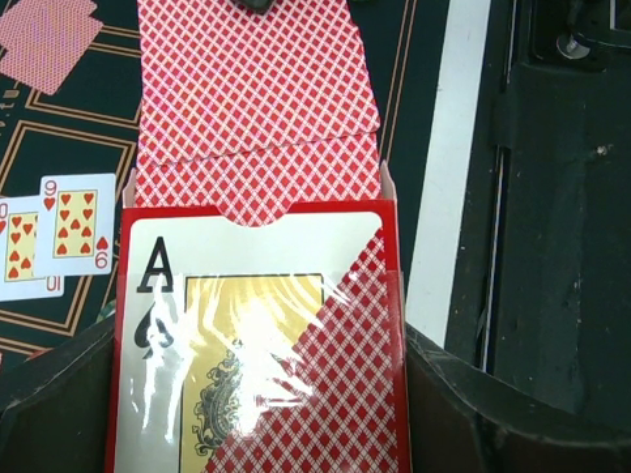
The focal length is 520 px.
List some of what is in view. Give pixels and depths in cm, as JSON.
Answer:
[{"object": "red card box", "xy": [256, 400], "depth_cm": 8.1}]

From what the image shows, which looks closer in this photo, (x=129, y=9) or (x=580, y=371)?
(x=580, y=371)

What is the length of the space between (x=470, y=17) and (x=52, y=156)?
1.320 feet

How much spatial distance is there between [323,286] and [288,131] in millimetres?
44

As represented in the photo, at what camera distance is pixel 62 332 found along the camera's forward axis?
0.378 metres

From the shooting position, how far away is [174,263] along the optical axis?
11.7cm

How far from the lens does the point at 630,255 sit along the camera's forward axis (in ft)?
1.419

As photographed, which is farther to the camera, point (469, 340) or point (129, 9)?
point (129, 9)

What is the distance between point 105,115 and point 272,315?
0.393m

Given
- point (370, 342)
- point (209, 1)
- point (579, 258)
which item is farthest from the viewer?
point (579, 258)

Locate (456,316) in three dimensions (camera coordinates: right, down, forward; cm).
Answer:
(11.0, 6.3, 40.9)

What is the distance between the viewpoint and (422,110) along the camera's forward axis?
1.525 feet

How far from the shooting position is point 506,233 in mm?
431

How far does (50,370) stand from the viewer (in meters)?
0.092

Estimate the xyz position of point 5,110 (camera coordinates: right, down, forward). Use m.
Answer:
(-0.273, -0.111, 0.437)

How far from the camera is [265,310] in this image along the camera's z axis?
0.113m

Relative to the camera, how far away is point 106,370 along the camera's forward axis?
0.106 meters

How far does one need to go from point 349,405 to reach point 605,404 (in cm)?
36.4
